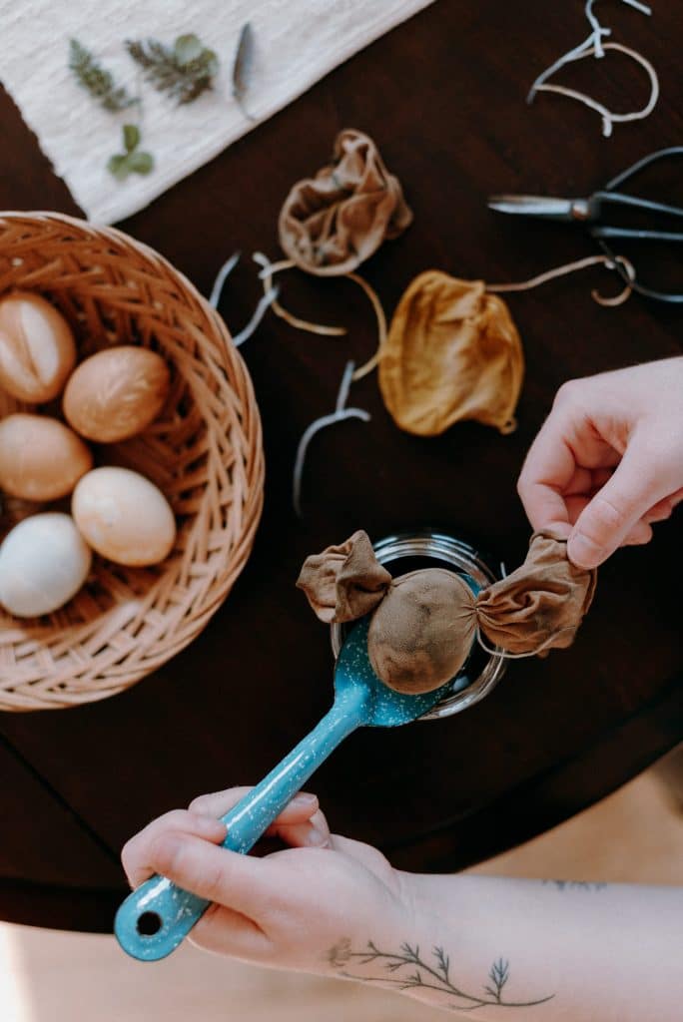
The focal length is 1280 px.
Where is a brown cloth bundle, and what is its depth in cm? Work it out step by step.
Location: (448, 609)
Edge pixels: (313, 607), (587, 609)
Apparent span = sqrt((587 - 313)^2 + (609 - 607)^2) = 274 px
Physical span: about 11.5 cm
Depth = focal length * physical span / apparent span = 1280 * 11.5 / 274 = 53.7 cm
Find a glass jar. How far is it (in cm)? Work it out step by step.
Location: (455, 561)
Edge pixels: (418, 530), (473, 703)
Apparent span = sqrt((473 - 418)^2 + (703 - 530)^2) = 182 px
Physical span: about 9.2 cm
Depth = focal length * physical span / apparent span = 1280 * 9.2 / 182 = 64.7 cm
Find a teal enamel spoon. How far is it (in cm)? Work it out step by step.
Location: (265, 800)
Edge pixels: (127, 950), (470, 583)
Apparent span = sqrt((470 - 127)^2 + (950 - 583)^2) = 502 px
Physical span: about 21.5 cm
Depth = focal length * physical span / apparent span = 1280 * 21.5 / 502 = 54.8 cm
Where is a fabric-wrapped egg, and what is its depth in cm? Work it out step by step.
Location: (422, 631)
Edge pixels: (394, 689), (450, 571)
Apparent span = sqrt((450 - 394)^2 + (689 - 571)^2) = 131 px
Physical span: about 5.4 cm
Depth = focal length * physical span / apparent span = 1280 * 5.4 / 131 = 52.8 cm
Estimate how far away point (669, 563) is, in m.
0.689
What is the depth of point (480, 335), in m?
0.695
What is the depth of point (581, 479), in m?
0.659
